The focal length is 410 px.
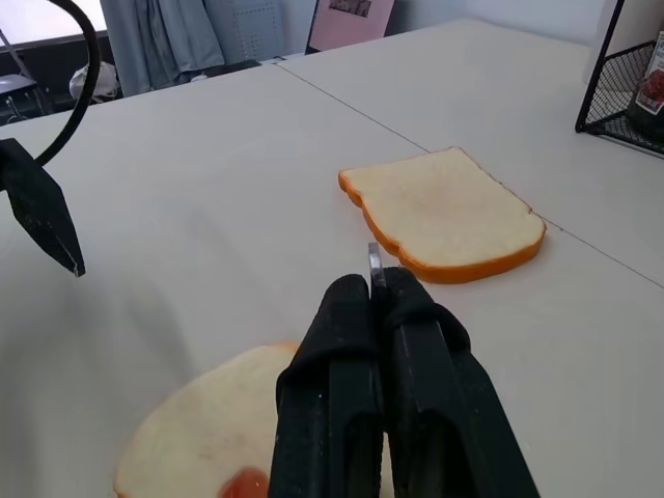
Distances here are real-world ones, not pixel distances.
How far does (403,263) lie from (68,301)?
209 millimetres

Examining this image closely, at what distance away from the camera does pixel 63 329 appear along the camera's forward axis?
0.778ft

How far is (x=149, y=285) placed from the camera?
0.852ft

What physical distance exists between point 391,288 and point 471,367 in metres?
0.02

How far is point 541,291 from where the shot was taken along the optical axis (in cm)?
23.3

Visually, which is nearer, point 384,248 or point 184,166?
point 384,248

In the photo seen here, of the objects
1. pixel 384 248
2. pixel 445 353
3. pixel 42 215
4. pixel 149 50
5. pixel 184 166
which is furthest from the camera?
pixel 149 50

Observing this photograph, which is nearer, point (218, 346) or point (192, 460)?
point (192, 460)

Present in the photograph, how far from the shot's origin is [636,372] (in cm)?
18.9

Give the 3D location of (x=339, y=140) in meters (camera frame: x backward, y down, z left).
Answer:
(-0.401, -0.106, -0.012)

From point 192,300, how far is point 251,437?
0.10 m

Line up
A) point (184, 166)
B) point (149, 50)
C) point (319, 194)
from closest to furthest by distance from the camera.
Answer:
point (319, 194) < point (184, 166) < point (149, 50)

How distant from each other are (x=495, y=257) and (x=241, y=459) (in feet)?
0.56

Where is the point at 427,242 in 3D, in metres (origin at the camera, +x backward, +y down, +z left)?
(-0.255, -0.004, -0.063)

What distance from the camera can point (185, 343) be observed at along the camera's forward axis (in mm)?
222

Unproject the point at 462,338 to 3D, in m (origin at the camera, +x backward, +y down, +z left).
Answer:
(-0.071, 0.016, -0.023)

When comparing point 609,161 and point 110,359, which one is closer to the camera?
point 110,359

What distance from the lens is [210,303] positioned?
0.800 feet

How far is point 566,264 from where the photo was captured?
0.814 feet

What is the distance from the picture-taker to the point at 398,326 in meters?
0.07

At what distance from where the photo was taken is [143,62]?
1222 millimetres

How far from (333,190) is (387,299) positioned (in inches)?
10.09

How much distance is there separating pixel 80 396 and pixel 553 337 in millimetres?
240
